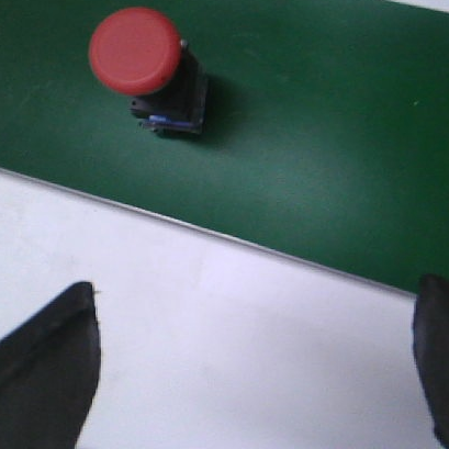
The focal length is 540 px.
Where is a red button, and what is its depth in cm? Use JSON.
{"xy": [135, 43], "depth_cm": 21.2}
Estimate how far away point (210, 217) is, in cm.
27.7
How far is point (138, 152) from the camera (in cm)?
28.8
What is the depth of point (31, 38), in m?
0.308
